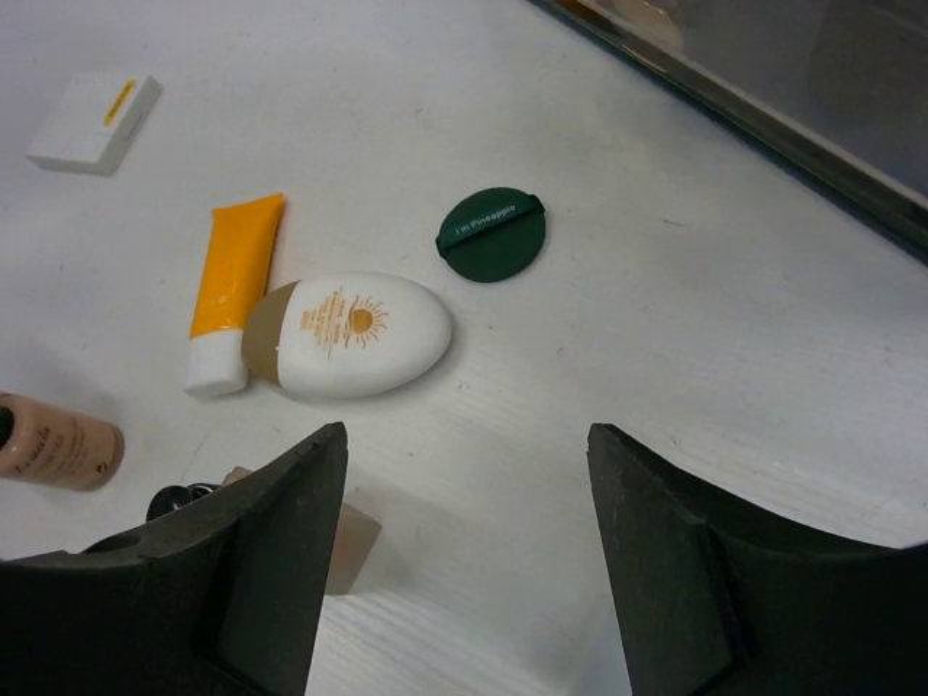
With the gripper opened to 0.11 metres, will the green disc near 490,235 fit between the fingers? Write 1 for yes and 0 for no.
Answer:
1
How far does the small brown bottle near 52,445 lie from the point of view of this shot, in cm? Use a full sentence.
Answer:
In this image, the depth of the small brown bottle near 52,445 is roughly 25.4 centimetres.
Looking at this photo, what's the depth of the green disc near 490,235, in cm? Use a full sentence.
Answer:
Along the camera's viewing axis, the green disc near 490,235 is 26.9 centimetres out.
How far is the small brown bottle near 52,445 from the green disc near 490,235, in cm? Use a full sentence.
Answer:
The real-world distance between the small brown bottle near 52,445 and the green disc near 490,235 is approximately 22.1 centimetres.
